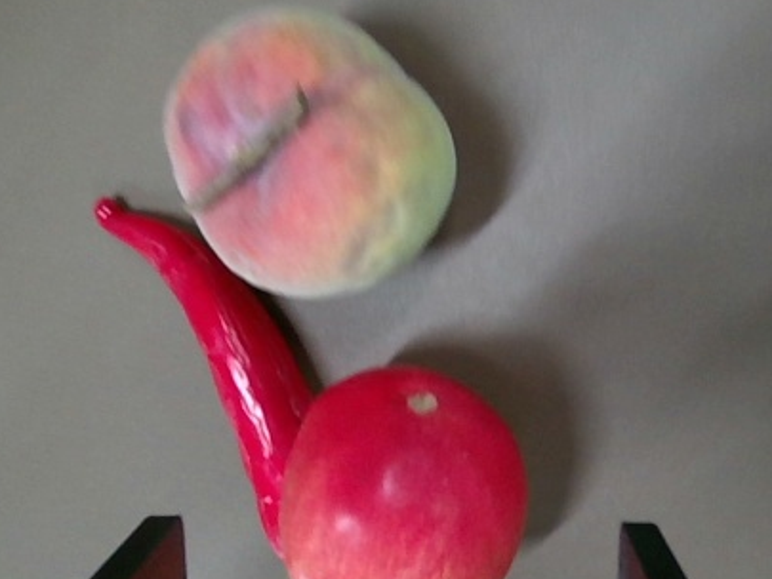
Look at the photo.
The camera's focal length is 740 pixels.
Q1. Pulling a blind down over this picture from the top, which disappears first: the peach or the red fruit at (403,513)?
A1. The peach.

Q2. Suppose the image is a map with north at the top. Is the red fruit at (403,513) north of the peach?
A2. No.

